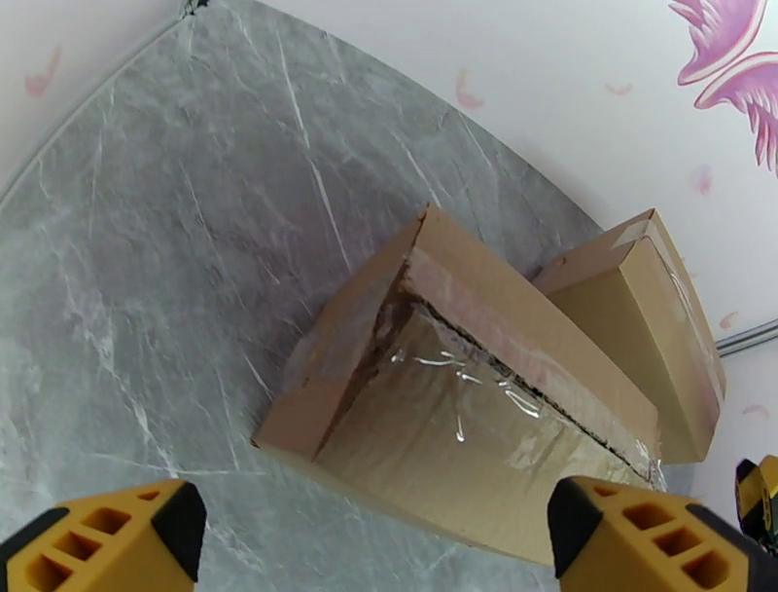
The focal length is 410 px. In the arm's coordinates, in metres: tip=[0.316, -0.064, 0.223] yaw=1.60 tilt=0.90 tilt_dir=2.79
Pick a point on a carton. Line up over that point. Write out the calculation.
Carton: at (446, 395)
Where the gripper would land: (255, 458)
Error right in the image ≈ 0.046 m
Error up in the image ≈ 0.034 m
Image right, in the arm's axes = (cos(yaw), sin(yaw)) = (cos(1.60), sin(1.60)) = (-0.029, 1.000)
Image up, in the arm's axes = (-sin(yaw), cos(yaw)) = (-1.000, -0.029)
Move = error right × image right + error up × image up = 0.046 × (-0.029, 1.000) + 0.034 × (-1.000, -0.029) = (-0.035, 0.045) m
New position = tip + move = (0.316, -0.064) + (-0.035, 0.045) = (0.281, -0.019) m
Distance to move = √((-0.035)² + 0.045²) = 0.057 m
Lined up before moving (within 0.02 m)? 0.057 ≥ 0.02, so no
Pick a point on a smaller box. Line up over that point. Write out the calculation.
Smaller box: at (625, 288)
Where the gripper would land: (255, 458)
Error right in the image ≈ 0.239 m
Error up in the image ≈ 0.118 m
Image right, in the arm's axes = (cos(yaw), sin(yaw)) = (cos(1.60), sin(1.60)) = (-0.029, 1.000)
Image up, in the arm's axes = (-sin(yaw), cos(yaw)) = (-1.000, -0.029)
Move = error right × image right + error up × image up = 0.239 × (-0.029, 1.000) + 0.118 × (-1.000, -0.029) = (-0.125, 0.236) m
New position = tip + move = (0.316, -0.064) + (-0.125, 0.236) = (0.191, 0.172) m
Distance to move = √((-0.125)² + 0.236²) = 0.267 m
Lined up before moving (within 0.02 m)? 0.267 ≥ 0.02, so no
